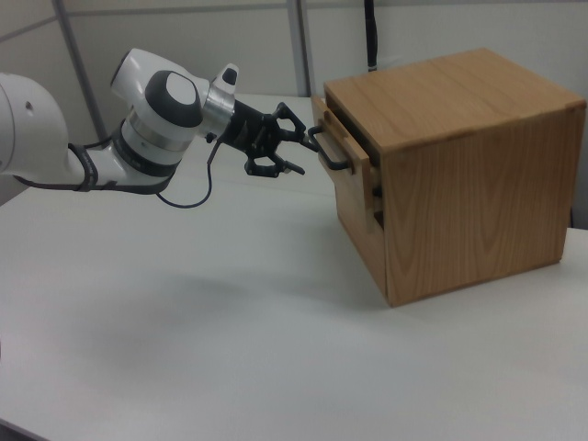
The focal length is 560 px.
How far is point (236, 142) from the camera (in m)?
0.920
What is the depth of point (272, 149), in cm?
96.6
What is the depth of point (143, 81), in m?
0.796
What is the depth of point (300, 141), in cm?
97.2
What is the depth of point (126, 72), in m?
0.808
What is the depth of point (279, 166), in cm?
98.5
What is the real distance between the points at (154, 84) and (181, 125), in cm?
7.0
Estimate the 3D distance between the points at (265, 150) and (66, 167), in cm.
35.5
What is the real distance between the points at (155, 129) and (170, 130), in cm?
2.0
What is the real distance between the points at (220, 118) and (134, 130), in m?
0.148
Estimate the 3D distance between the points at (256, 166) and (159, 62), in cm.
24.0
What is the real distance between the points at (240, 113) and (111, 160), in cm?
21.9
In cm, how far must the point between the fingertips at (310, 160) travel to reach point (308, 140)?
4.3
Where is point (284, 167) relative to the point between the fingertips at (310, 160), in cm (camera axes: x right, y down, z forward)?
-4.6, 1.5, -2.2
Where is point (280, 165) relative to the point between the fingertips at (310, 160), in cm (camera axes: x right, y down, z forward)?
-5.3, 1.2, -2.4
